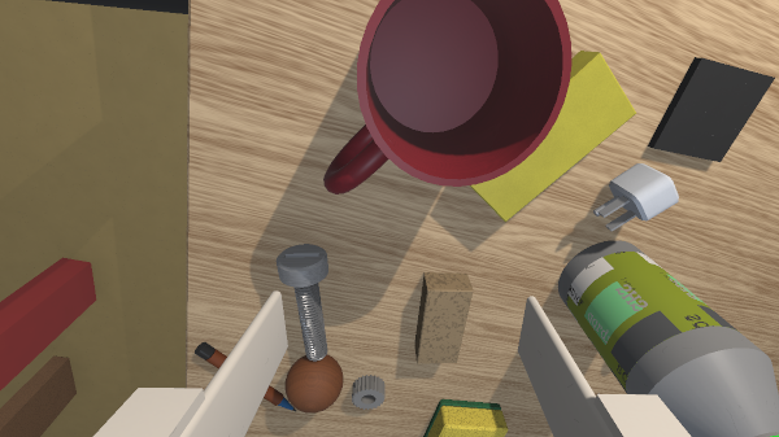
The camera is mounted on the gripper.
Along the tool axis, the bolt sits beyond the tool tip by 0.084 meters.
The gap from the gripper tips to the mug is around 0.134 meters.
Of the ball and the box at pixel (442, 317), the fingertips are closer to the box.
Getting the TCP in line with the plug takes 0.134 meters right and 0.019 meters up.
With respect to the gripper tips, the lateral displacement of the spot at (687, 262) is 0.216 meters right.
